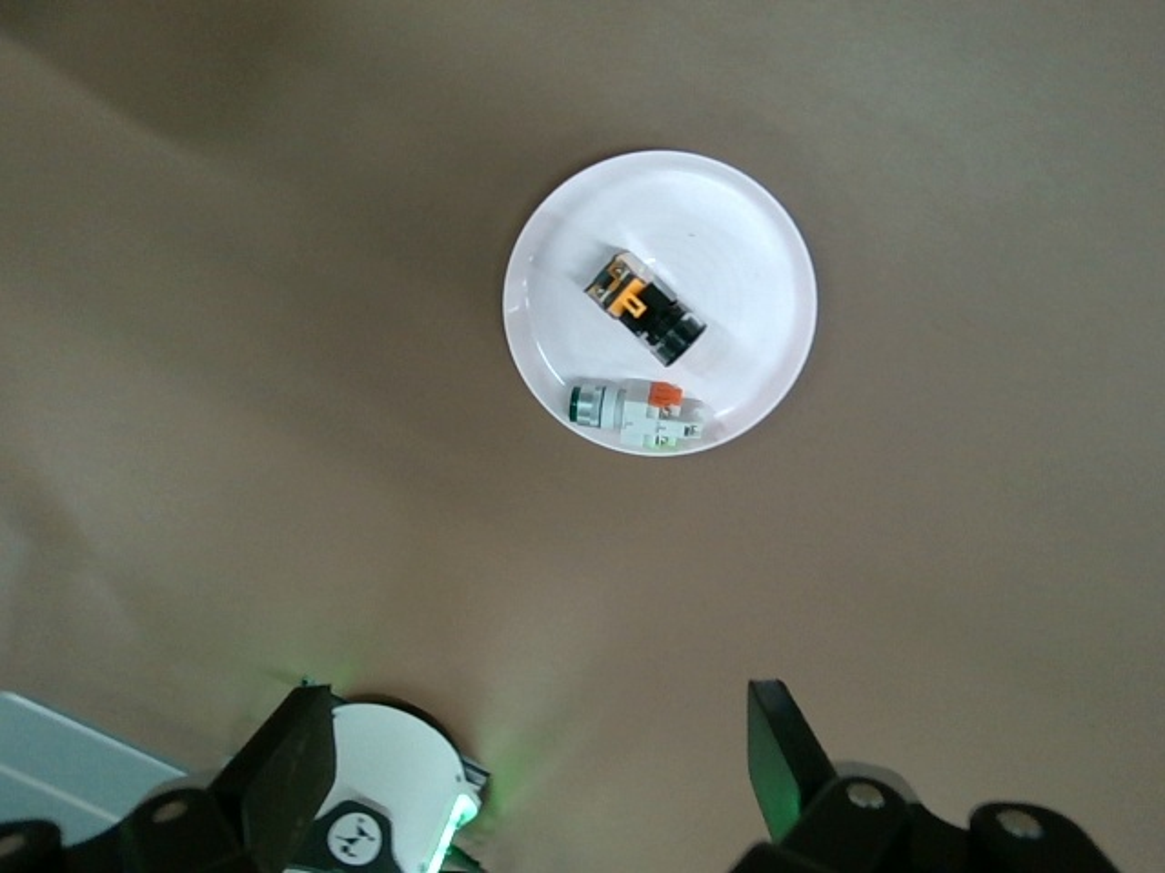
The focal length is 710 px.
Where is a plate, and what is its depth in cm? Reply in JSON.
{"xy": [714, 235], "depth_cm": 40.6}
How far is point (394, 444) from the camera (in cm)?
49.9
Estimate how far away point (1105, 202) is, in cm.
37.4
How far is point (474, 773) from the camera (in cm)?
63.5
